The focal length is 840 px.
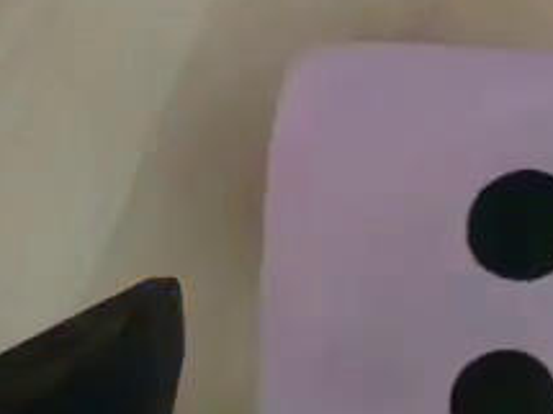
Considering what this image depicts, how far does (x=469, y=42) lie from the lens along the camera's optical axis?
0.662 feet

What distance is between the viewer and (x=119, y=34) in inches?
8.16

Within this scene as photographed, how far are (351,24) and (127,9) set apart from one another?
0.055 m

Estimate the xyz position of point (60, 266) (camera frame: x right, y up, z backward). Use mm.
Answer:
(-54, -15, -220)

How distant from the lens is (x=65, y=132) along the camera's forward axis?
21.3 cm

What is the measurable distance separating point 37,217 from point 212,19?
6.7 cm

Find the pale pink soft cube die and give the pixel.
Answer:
(515, 284)

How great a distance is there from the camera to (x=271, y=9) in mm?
204

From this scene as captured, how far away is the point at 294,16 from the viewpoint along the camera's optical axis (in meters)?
0.204

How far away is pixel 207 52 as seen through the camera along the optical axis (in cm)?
20.7

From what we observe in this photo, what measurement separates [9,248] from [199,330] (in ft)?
0.172

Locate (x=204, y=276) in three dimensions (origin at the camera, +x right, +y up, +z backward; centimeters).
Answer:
(-1.8, -1.8, -21.9)

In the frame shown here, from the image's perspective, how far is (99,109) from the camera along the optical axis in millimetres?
211

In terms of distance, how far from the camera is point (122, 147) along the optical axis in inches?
8.39
